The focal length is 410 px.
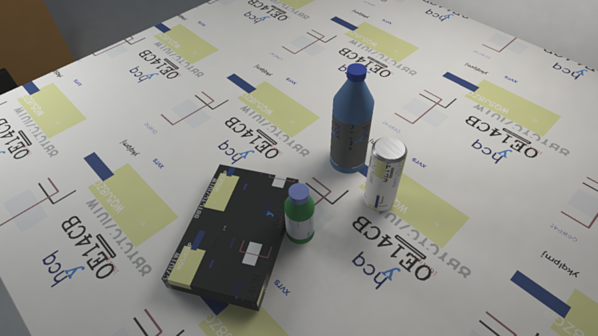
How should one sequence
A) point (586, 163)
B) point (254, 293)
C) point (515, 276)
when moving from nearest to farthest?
point (254, 293) < point (515, 276) < point (586, 163)

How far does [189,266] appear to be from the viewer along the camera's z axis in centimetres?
60.9

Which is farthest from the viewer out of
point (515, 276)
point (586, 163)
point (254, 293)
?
point (586, 163)

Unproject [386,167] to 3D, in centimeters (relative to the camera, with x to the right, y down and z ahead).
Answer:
(12.9, -0.1, 60.9)

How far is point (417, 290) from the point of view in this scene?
2.003ft

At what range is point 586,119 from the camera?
2.739 feet

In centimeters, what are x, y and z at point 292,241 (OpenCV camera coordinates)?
(-1.0, 12.0, 66.6)

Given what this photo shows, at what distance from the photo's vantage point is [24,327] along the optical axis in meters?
1.466

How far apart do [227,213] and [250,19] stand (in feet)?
2.122

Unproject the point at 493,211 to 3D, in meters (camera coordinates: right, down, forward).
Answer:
(0.330, 0.074, 0.696)

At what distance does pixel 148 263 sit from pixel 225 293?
15.2cm

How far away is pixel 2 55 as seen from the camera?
2.048m

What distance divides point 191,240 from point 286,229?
0.150 meters

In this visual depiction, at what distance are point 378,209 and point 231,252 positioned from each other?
0.254 metres

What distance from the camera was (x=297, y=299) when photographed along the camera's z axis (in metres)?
0.606

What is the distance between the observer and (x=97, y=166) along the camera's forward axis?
78.2cm

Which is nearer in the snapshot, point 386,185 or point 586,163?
point 386,185

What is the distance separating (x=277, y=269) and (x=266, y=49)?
59.1 cm

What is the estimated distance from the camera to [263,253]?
2.034ft

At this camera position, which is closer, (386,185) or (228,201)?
(386,185)

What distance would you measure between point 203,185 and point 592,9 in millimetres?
890

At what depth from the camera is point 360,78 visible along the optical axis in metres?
0.614

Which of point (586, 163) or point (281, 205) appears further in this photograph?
point (586, 163)
